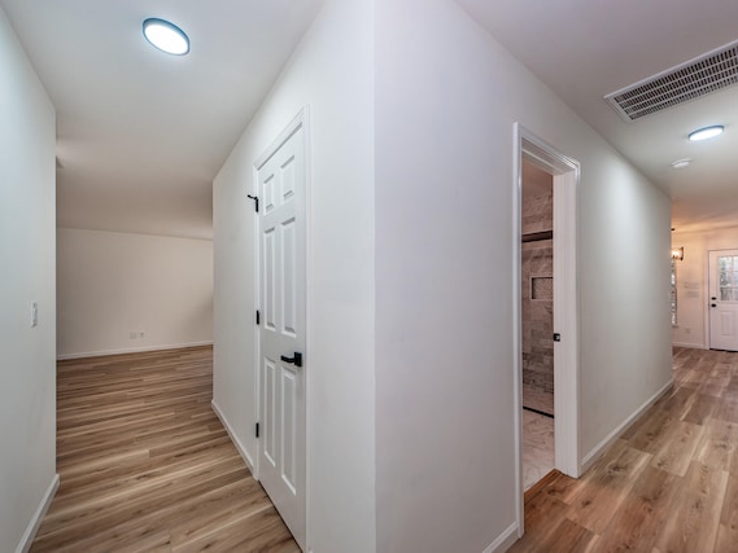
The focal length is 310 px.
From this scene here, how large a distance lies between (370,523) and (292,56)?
2158mm

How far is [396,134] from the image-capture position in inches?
44.7

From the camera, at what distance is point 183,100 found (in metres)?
2.09

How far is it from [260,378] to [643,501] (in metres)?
2.54

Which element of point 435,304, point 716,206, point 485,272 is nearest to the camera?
point 435,304

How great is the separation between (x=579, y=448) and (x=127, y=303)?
7699mm

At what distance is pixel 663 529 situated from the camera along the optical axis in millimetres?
1650

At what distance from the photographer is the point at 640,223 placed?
300cm

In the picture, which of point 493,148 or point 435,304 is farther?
point 493,148

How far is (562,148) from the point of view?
6.45 ft

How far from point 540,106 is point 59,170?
4412 millimetres

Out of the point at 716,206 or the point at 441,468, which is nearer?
the point at 441,468

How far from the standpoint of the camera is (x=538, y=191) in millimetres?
3351

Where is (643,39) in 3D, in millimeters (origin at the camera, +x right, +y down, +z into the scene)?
(1343, -1156, 1469)

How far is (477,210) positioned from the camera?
144 cm

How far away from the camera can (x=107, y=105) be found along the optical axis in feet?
7.07

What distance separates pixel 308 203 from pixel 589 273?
2082mm

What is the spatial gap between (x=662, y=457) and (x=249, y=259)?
3488 millimetres

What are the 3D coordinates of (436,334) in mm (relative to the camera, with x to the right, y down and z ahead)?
(279, 237, 1255)

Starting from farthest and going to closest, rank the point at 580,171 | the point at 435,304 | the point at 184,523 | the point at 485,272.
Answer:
1. the point at 580,171
2. the point at 184,523
3. the point at 485,272
4. the point at 435,304

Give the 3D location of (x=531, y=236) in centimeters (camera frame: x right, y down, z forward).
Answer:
(179, -44, 335)

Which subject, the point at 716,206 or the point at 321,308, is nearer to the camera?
the point at 321,308

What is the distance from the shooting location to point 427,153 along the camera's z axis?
48.6 inches
